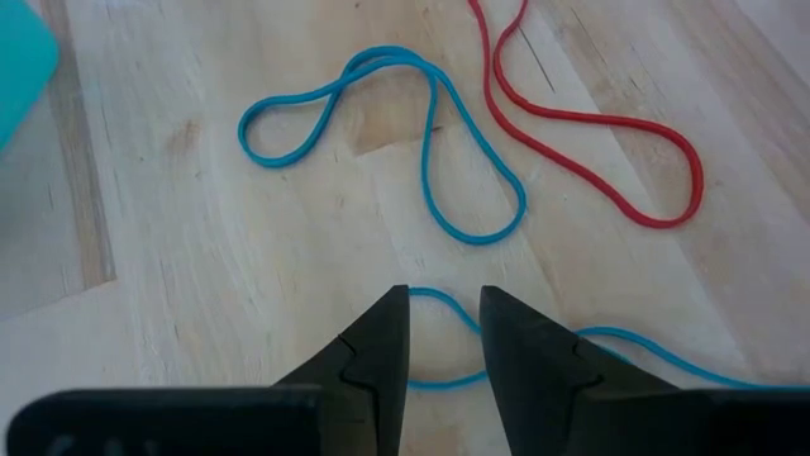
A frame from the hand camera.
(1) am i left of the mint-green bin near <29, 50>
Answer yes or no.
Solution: no
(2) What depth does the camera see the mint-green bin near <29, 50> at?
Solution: ~5.7 inches
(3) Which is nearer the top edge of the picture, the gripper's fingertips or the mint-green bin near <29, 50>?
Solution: the mint-green bin near <29, 50>
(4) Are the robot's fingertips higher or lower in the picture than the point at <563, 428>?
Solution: higher
